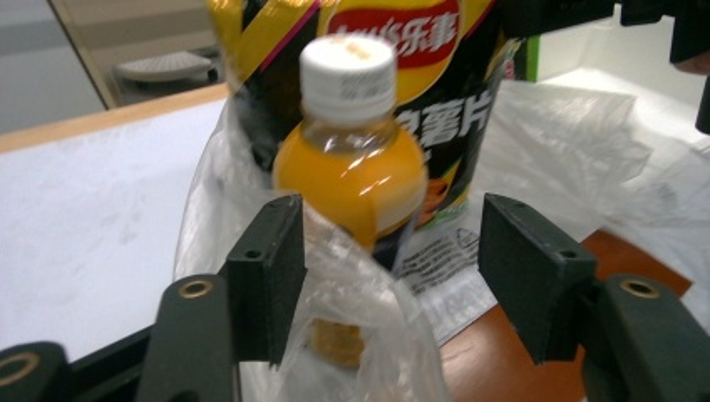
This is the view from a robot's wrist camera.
Let me know the depth of point (504, 61).

About 17.6 cm from the camera.

Give me the depth of point (322, 231).

I'd estimate 10.7 cm.

Depth-wise, which is further back, point (541, 32) or point (581, 154)?

It would be point (581, 154).

